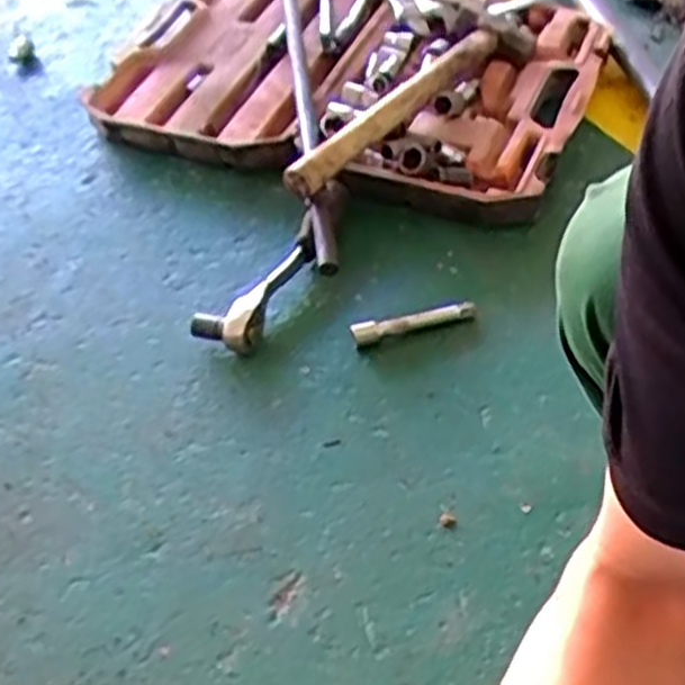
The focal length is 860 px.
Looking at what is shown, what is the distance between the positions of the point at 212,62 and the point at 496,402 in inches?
24.83

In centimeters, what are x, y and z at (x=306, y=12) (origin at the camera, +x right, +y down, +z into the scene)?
(-4.6, -43.9, 119.5)

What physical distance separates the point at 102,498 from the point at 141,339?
19.1cm

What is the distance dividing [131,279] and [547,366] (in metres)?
0.44

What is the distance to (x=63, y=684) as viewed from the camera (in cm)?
63.9

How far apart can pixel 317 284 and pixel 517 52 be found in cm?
40.8

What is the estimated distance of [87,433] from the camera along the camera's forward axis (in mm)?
787

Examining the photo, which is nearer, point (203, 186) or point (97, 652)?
point (97, 652)

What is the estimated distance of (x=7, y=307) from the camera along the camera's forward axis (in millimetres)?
895

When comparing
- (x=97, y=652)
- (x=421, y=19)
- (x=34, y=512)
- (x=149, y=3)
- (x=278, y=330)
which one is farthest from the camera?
(x=149, y=3)

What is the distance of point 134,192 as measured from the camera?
40.44 inches

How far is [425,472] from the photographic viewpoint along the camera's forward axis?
73.6 centimetres

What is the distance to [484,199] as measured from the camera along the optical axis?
91.2 centimetres

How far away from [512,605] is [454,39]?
711 mm

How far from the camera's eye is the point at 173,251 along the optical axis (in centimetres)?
95.6

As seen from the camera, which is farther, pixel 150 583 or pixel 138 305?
pixel 138 305

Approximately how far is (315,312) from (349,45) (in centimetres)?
41.8

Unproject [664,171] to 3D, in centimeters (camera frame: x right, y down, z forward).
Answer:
(10.2, -5.4, 27.2)

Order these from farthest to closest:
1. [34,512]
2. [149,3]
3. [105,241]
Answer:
[149,3], [105,241], [34,512]

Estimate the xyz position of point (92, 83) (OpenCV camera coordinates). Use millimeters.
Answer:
(-327, -339, 1190)

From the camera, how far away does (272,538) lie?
27.73 inches

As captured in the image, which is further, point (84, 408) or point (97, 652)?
point (84, 408)

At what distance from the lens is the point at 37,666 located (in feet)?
2.13
